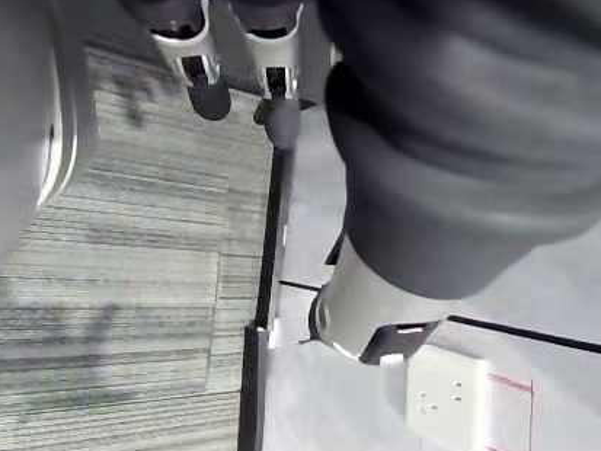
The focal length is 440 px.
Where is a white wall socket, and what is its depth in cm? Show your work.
Position in the image: (446, 381)
Edges: (448, 351), (448, 448)
Apparent size = 448 − 351 = 97 px
Physical size ≈ 8.3 cm
Distance from the camera = focal length × physical size ÷ apparent size = 440 × 8.3 ÷ 97 = 37.6 cm
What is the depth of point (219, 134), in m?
0.680
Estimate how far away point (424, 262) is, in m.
0.068
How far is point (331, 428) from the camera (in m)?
0.531
